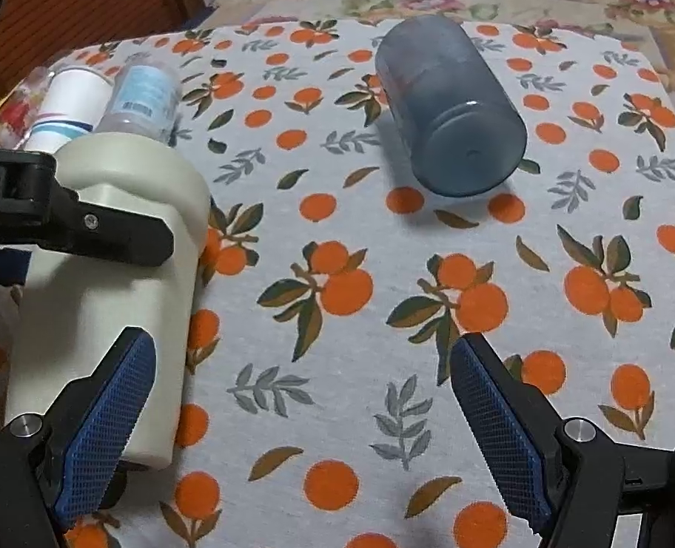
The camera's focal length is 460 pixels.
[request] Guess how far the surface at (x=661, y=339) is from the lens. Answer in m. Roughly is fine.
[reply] Approx. 0.17 m.
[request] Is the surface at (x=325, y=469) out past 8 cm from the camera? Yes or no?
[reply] Yes.
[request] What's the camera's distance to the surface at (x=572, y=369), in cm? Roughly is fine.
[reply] Approx. 18 cm.
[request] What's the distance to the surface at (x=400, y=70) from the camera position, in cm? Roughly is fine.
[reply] Approx. 23 cm.
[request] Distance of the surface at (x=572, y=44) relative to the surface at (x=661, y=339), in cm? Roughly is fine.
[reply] Approx. 27 cm.
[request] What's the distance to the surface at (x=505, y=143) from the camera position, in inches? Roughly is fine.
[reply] Approx. 8 in.
